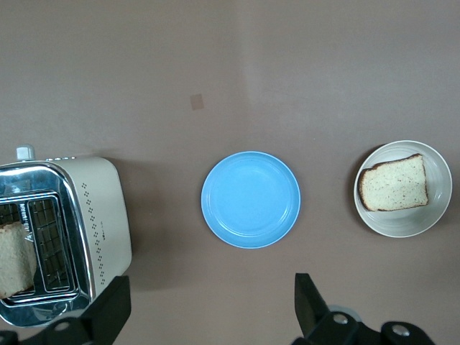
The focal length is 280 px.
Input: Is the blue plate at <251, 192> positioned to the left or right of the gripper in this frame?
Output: Right
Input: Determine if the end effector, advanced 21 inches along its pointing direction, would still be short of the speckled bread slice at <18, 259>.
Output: No
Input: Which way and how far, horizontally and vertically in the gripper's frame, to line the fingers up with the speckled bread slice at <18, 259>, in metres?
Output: Left 0.307 metres and down 0.083 metres
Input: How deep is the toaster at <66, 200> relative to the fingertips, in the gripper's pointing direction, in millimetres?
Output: About 234 millimetres
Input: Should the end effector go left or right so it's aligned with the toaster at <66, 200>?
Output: Left
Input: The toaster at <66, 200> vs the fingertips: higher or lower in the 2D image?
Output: Higher
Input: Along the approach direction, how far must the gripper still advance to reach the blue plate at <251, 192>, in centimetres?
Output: About 40.6 centimetres
